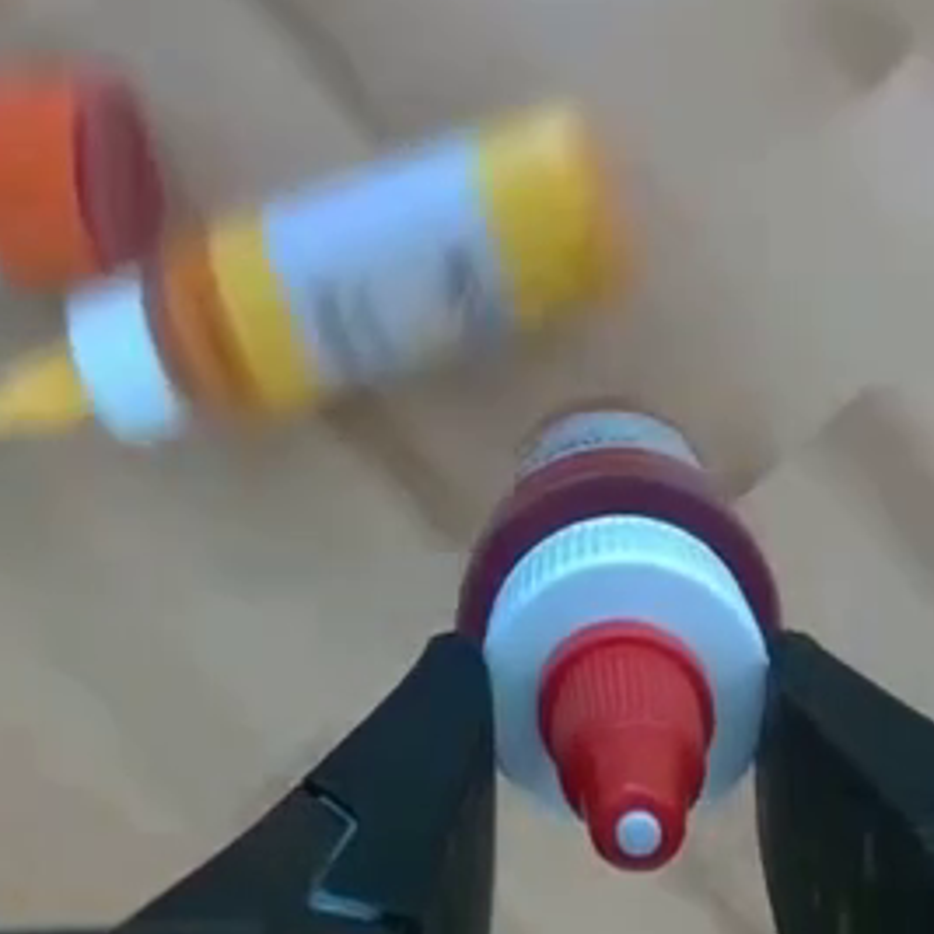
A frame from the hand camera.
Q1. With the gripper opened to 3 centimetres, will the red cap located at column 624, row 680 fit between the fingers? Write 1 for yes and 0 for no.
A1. 1

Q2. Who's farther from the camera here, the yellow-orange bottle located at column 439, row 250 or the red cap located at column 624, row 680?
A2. the yellow-orange bottle

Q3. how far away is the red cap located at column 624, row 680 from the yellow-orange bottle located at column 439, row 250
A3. approximately 11.7 centimetres

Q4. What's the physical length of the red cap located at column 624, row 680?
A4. approximately 1.9 centimetres

